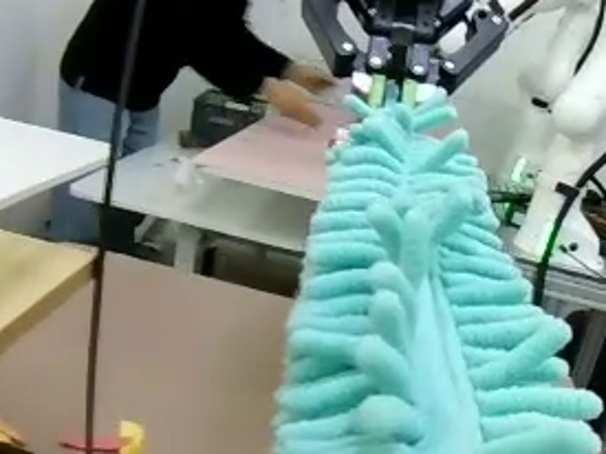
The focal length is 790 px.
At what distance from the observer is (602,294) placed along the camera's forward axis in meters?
1.599

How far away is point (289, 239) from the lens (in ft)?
5.757

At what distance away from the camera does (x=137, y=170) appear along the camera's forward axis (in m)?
1.956

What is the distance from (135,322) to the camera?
2.425 feet

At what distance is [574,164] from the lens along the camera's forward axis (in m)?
1.639

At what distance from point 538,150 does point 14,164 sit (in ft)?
5.189

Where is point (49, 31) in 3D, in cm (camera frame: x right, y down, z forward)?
(-82.2, -63.2, 244.1)

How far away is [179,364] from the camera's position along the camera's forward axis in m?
0.678

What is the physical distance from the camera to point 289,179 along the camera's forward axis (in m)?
1.673

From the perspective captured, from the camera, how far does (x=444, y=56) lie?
44.1 cm

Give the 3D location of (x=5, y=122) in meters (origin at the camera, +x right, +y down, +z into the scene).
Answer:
(-0.543, -0.198, 1.382)

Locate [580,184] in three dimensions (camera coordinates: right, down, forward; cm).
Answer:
(59.0, -10.1, 163.6)

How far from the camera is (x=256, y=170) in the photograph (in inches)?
66.87

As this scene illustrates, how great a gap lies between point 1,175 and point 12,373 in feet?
1.804
